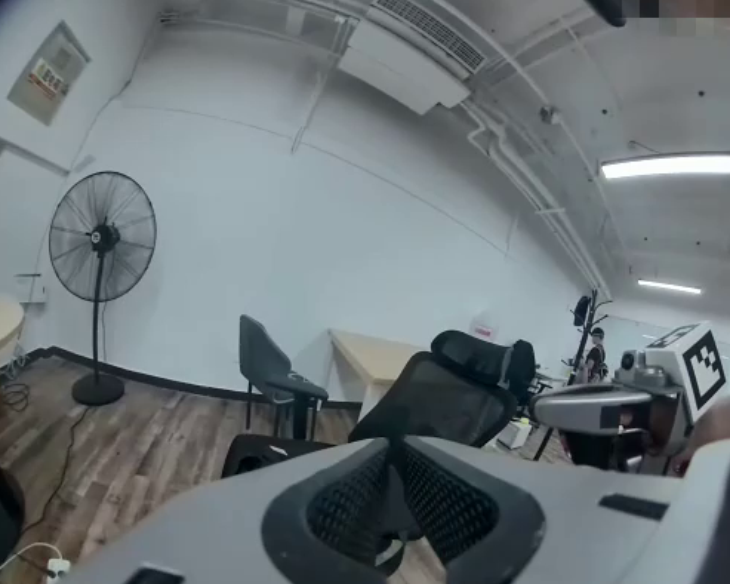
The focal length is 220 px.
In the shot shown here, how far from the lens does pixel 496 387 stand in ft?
1.940

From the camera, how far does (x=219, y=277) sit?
5.044ft

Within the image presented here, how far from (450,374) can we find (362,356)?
585 millimetres

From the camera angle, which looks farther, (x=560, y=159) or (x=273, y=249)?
(x=560, y=159)

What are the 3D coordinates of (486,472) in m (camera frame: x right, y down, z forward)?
(0.042, 0.062, 0.056)

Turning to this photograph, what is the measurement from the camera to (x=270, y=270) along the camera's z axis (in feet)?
5.458

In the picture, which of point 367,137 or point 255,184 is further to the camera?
point 367,137

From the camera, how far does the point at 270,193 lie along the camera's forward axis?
1.622 metres

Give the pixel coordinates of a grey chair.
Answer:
[276, 371]

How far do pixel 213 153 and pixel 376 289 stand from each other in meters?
1.712

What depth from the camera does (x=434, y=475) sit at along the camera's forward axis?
0.068 meters

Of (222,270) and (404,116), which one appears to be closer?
(222,270)

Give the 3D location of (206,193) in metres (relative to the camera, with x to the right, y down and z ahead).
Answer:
(-1.164, -0.746, 1.453)

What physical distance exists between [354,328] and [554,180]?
3.036 meters

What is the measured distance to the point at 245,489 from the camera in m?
0.057

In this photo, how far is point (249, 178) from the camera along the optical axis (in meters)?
1.558

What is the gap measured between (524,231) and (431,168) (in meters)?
1.722

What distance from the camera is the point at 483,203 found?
236.8 centimetres
